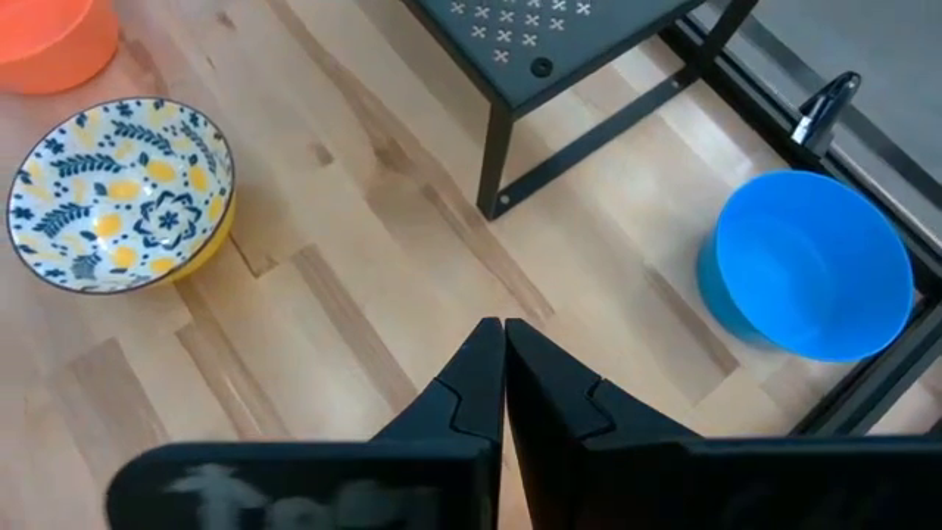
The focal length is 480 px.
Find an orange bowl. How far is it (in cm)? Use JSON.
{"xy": [53, 66], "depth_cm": 31.8}
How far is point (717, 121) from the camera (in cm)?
36.5
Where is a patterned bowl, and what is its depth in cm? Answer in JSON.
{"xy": [122, 199], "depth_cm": 30.5}
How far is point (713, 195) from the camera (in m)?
0.345
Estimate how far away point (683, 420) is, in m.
0.297
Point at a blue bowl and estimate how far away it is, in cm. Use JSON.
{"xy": [802, 262], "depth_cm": 33.1}
